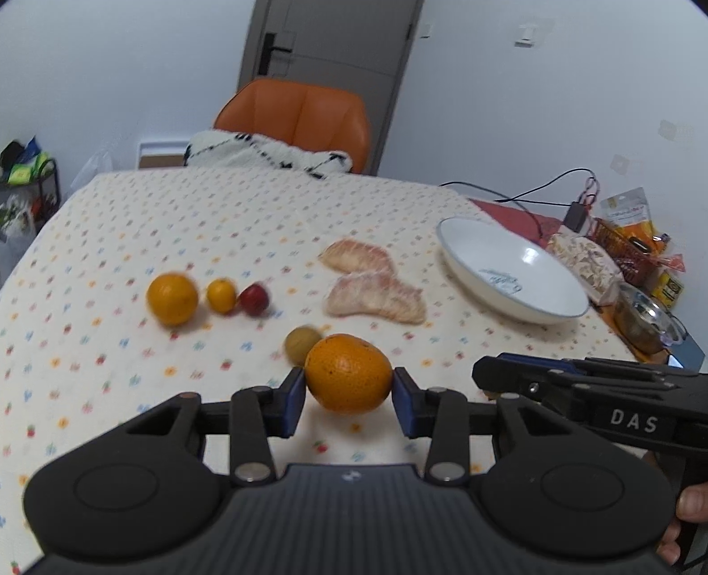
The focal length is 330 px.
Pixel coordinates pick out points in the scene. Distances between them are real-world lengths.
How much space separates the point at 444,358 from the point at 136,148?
1.783 m

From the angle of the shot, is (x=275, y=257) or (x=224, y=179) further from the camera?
(x=224, y=179)

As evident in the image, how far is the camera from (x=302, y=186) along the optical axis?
0.504m

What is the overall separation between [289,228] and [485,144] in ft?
3.687

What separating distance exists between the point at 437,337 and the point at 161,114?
1.716 m

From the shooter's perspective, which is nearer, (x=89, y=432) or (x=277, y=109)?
(x=89, y=432)

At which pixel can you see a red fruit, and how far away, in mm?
(254, 300), 234 mm

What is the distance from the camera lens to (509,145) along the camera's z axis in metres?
1.072

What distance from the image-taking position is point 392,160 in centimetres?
179.6

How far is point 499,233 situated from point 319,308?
0.306 meters

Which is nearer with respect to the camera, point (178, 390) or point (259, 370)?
point (178, 390)

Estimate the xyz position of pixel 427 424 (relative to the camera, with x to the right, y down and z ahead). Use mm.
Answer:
(24, 44, 100)

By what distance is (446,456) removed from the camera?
6.5cm

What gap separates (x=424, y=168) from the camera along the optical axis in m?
1.550

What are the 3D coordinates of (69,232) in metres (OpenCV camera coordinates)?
(-0.318, -0.065, 0.268)

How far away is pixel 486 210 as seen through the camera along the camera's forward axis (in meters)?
0.667

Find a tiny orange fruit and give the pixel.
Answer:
[221,295]

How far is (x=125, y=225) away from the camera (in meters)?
0.305

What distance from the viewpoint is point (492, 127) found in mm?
1128
